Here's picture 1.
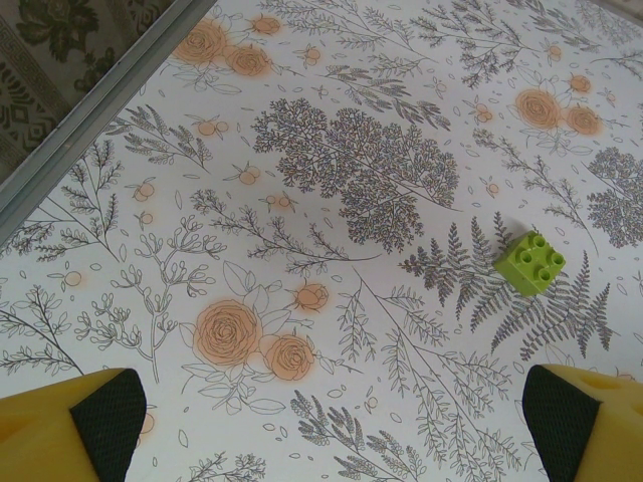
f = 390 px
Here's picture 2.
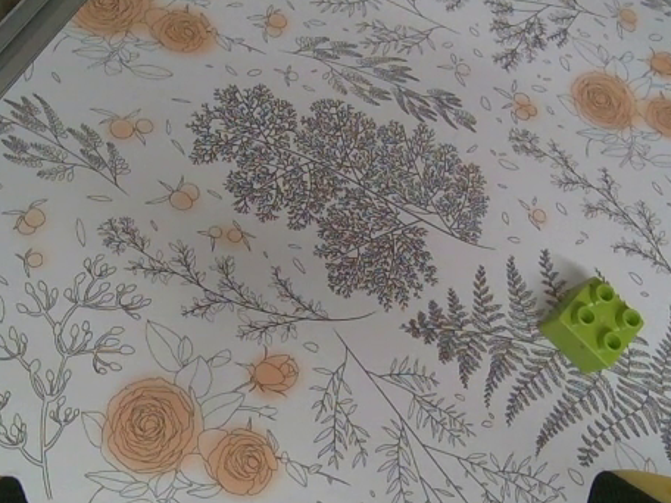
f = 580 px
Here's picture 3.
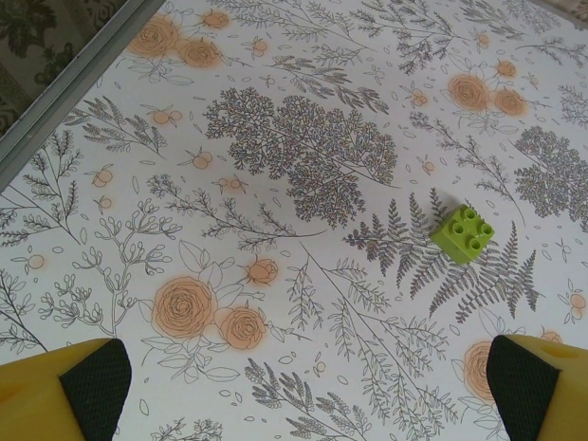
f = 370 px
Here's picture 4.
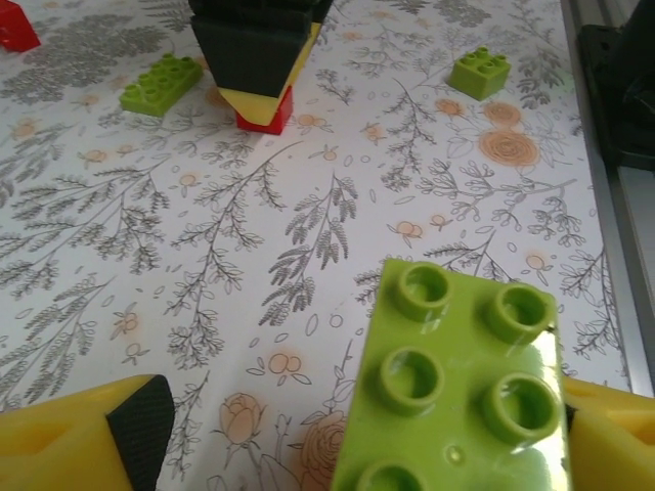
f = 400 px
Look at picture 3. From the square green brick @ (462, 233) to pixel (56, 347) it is 28 centimeters.
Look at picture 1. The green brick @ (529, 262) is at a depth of 26 centimeters.
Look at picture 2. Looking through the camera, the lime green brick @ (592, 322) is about 26 centimeters away.
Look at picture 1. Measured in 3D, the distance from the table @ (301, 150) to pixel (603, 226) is 24 centimeters.
